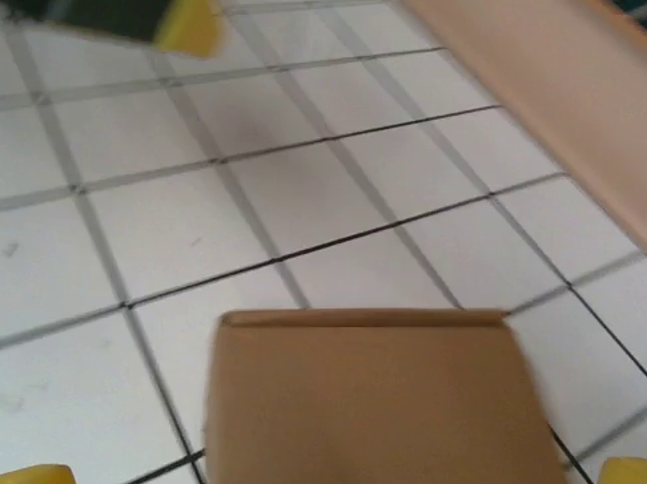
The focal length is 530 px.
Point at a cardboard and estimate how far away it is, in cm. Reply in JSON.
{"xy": [385, 471], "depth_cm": 23.7}
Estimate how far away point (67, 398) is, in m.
0.270
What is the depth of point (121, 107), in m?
0.406
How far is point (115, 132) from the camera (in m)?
0.388
